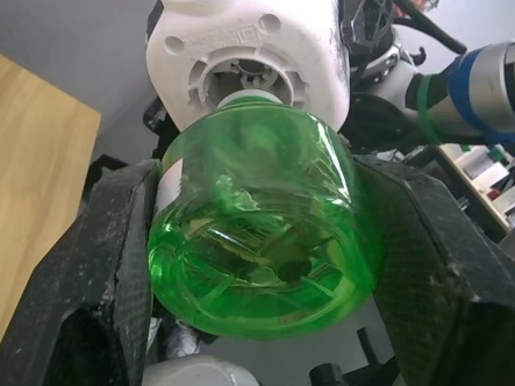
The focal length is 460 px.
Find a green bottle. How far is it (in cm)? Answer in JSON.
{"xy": [266, 244], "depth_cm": 7.9}
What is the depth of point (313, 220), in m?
0.074
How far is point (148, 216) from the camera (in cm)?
8.4
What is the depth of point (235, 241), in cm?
7.9
